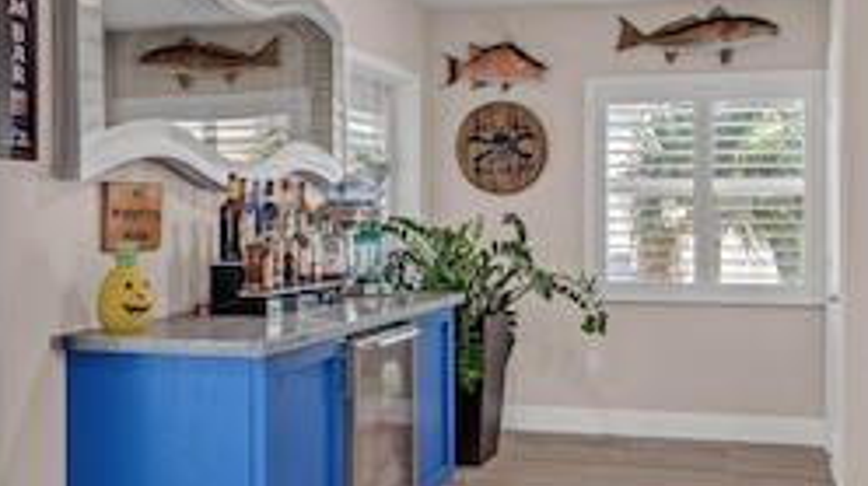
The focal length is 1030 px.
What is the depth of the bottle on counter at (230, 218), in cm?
383.2
